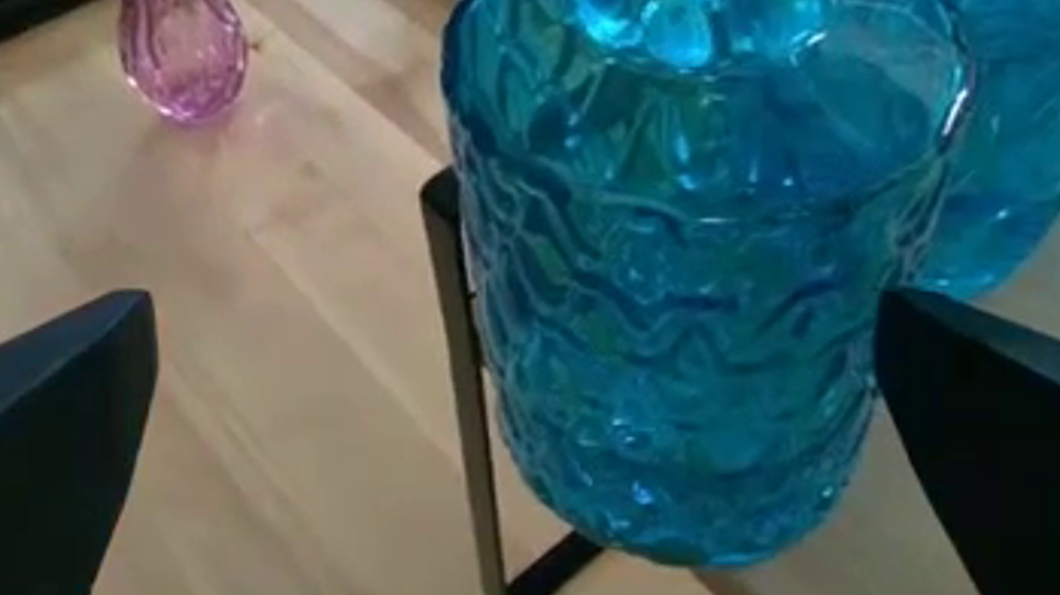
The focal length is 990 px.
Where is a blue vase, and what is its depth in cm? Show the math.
Location: (709, 71)
Edge pixels: (444, 86), (925, 238)
Apparent size = √((925 - 444)² + (238 - 86)²) = 504 px
Real size ≈ 5.8 cm
Depth = focal length × real size / apparent size = 990 × 5.8 / 504 = 11.4 cm
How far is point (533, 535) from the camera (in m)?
0.311
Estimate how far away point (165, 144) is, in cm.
48.2
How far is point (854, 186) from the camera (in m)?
0.100
